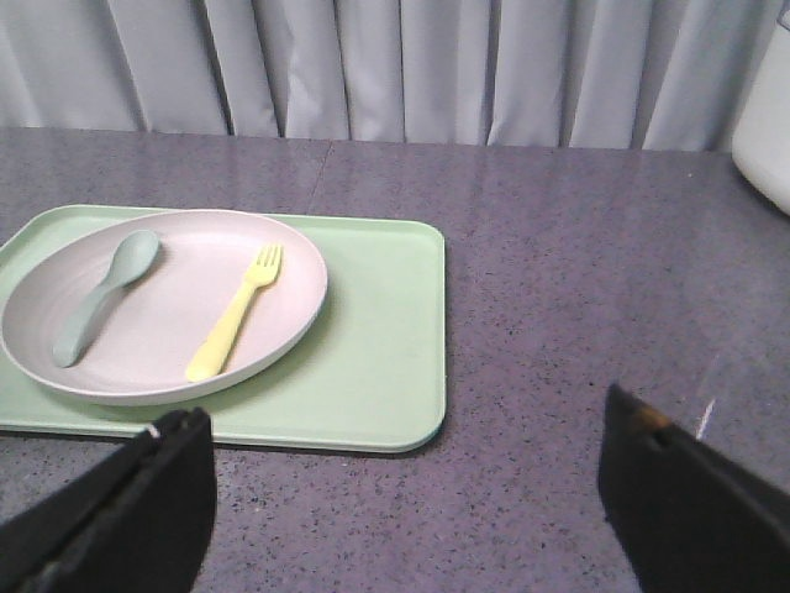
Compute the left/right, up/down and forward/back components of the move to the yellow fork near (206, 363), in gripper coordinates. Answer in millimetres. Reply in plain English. Using the gripper's own axes, the move from the fingertips to the yellow fork near (206, 363) is 131 millimetres left, 127 millimetres down and 271 millimetres forward.
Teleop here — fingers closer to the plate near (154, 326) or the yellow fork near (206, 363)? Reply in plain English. Considering the plate near (154, 326) and the yellow fork near (206, 363), the one nearest the gripper tips turns out to be the yellow fork.
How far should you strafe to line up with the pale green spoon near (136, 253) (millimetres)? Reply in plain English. The lateral move that lines the hand up with the pale green spoon near (136, 253) is 215 millimetres left.
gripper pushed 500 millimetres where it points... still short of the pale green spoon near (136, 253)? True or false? False
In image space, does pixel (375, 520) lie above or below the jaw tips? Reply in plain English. In the image, pixel (375, 520) is below the jaw tips.
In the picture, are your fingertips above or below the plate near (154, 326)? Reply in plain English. In the picture, the fingertips are below the plate near (154, 326).
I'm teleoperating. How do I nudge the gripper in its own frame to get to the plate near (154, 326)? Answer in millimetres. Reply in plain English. Using the gripper's own axes, the move from the fingertips to the plate near (154, 326) is 180 millimetres left, 118 millimetres down and 311 millimetres forward.
